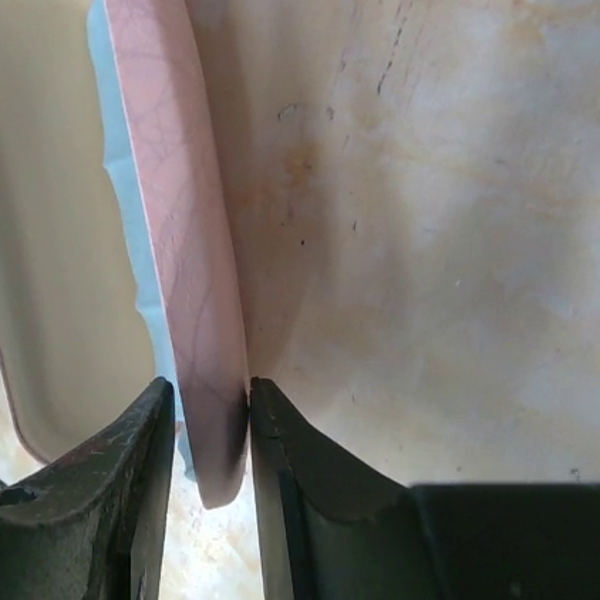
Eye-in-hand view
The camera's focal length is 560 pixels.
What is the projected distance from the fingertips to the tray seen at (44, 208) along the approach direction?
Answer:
2.6 inches
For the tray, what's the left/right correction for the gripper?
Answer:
left 2.3 inches
